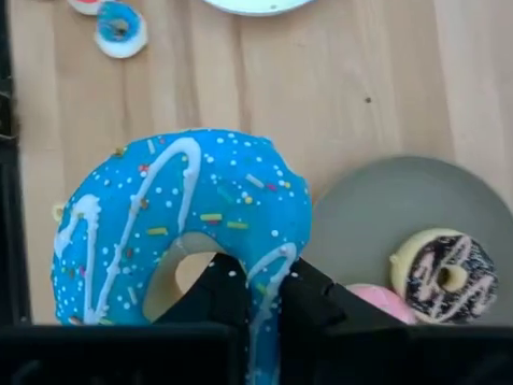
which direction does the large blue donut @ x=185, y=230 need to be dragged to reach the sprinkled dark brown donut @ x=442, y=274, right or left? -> right
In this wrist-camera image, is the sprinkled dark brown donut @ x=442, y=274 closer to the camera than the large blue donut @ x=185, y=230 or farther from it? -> farther
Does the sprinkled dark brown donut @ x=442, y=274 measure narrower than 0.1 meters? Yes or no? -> yes
